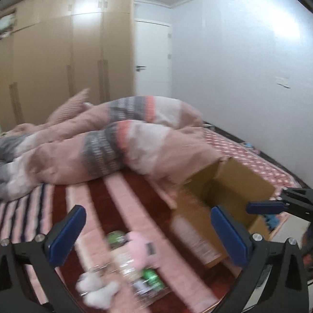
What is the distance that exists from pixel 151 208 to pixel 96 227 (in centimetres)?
16.9

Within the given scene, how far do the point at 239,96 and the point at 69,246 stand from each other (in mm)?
2262

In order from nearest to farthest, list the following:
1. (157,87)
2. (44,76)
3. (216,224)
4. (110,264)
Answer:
(216,224)
(110,264)
(44,76)
(157,87)

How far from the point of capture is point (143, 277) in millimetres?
233

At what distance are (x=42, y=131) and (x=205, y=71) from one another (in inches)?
95.06

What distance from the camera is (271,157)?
5.082 ft

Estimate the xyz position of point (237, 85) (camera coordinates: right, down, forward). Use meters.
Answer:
(1.151, -1.012, 1.698)

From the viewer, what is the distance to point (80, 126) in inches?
22.65

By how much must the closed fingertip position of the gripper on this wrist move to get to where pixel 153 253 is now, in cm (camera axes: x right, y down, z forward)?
(0.3, 16.4, 13.6)

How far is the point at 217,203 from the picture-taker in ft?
1.21

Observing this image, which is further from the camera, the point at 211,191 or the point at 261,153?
the point at 261,153

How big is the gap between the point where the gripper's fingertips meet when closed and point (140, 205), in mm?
311

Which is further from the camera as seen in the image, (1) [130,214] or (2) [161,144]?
(2) [161,144]

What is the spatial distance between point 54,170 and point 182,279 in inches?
22.55

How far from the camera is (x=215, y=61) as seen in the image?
71.80 inches

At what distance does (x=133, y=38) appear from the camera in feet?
5.32

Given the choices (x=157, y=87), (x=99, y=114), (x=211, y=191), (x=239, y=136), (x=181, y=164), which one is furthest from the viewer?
(x=157, y=87)

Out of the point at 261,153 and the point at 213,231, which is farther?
the point at 261,153

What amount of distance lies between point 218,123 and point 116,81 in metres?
1.72

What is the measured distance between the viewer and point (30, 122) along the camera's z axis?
1421 millimetres

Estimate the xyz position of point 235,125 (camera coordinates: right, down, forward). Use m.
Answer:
(1.194, -0.466, 1.969)

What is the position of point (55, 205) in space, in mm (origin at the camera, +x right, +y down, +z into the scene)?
(-351, 169, 403)

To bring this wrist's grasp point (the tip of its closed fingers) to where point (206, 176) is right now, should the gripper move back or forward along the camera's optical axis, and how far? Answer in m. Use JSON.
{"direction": "forward", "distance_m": 0.184}

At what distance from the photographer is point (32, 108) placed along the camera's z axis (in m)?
1.35

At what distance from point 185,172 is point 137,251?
272 millimetres

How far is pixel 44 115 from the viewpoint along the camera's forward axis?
150.1 centimetres

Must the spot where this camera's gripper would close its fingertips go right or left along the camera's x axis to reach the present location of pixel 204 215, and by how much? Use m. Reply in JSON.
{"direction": "right", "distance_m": 0.083}
